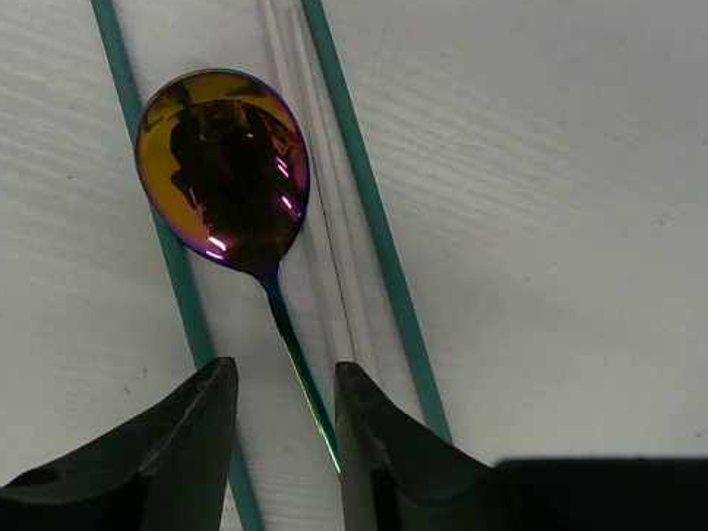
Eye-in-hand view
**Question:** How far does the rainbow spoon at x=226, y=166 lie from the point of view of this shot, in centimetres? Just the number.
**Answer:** 12.5

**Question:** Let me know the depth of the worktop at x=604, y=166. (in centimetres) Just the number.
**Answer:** 17.3

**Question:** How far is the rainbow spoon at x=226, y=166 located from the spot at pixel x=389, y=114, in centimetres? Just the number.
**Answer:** 4.9

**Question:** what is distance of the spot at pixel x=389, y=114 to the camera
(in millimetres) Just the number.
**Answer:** 153

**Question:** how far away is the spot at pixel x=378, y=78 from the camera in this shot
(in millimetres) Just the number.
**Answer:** 149

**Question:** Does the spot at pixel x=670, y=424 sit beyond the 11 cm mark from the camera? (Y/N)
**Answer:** Y

